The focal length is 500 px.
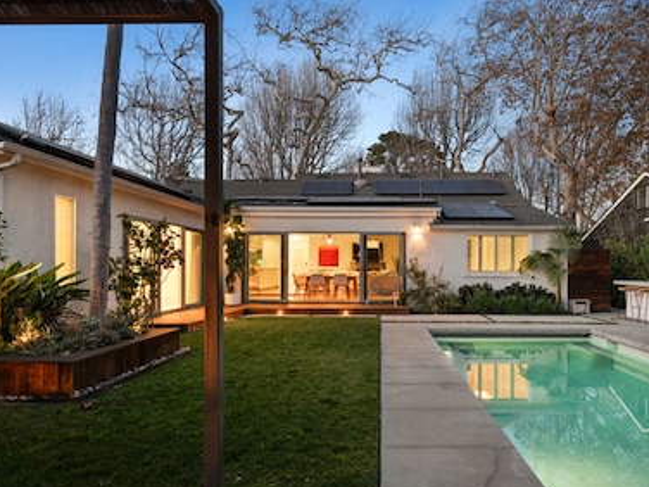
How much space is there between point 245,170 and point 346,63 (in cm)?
656

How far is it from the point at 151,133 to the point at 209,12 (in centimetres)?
2070

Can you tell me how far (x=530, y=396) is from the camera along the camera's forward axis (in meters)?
5.75

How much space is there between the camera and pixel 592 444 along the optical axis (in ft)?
13.5

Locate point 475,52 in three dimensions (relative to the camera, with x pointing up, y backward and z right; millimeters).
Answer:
(6700, -17433, 5351)

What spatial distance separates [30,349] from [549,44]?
53.3 feet

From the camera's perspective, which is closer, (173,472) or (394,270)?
(173,472)

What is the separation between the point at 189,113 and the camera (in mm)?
20558

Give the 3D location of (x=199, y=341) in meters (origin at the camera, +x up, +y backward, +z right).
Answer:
(-1.61, -8.56, -2.03)

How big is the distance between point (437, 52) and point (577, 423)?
18.3m

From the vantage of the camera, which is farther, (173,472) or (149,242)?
(149,242)

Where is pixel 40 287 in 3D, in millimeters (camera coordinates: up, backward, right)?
(-508, -6128, -3204)

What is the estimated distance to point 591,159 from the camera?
55.6ft

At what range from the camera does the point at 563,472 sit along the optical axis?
11.7 ft

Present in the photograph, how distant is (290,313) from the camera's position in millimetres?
12679

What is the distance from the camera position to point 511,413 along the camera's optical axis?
5128 mm

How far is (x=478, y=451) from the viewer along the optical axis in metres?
3.24

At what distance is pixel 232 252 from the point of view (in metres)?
12.2

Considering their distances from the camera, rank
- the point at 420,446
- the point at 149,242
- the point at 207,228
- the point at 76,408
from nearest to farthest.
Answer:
the point at 207,228, the point at 420,446, the point at 76,408, the point at 149,242

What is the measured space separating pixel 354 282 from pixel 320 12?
11.6 metres

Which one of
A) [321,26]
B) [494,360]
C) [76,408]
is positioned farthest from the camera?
[321,26]

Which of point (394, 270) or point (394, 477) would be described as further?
point (394, 270)

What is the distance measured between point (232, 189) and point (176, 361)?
9.83m
